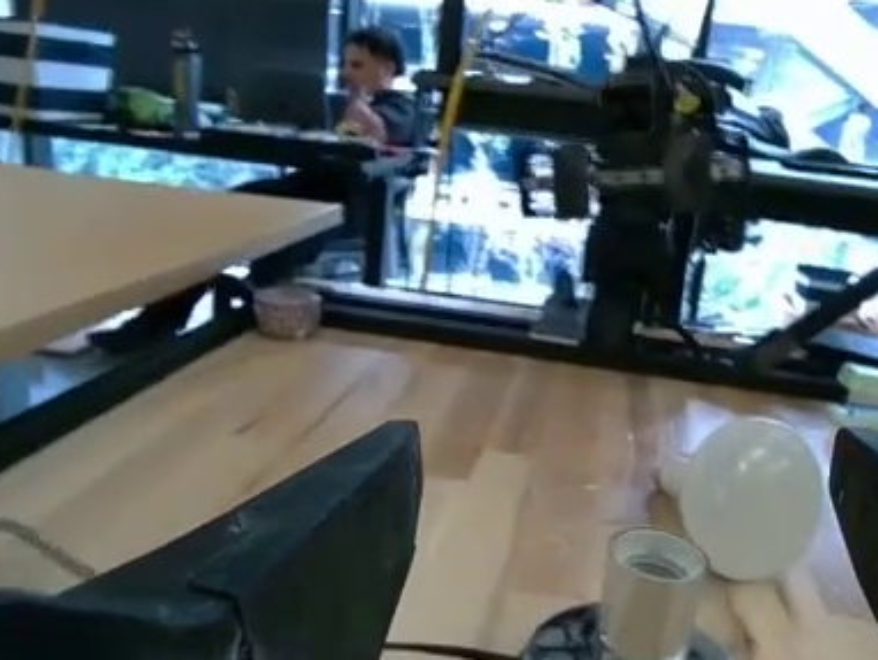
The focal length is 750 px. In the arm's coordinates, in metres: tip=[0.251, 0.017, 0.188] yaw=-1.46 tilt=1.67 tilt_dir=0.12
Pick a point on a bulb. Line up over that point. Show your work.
Bulb: pixel (748, 490)
Where the gripper would land: below the image
Offset right in the image ≈ 0.133 m
Offset up in the image ≈ 0.321 m
Image right, in the arm's axes = (cos(yaw), sin(yaw)) = (cos(-1.46), sin(-1.46)) = (0.111, -0.994)
Image up, in the arm's axes = (-sin(yaw), cos(yaw)) = (0.994, 0.111)
Move = offset right × image right + offset up × image up = 0.133 × (0.111, -0.994) + 0.321 × (0.994, 0.111) = (0.334, -0.097) m
Target = tip + move = (0.251, 0.017) + (0.334, -0.097) = (0.585, -0.080) m
Distance to move = √(0.334² + (-0.097)²) = 0.348 m
Already lined up (within 0.02 m)? 0.348 ≥ 0.02, so no
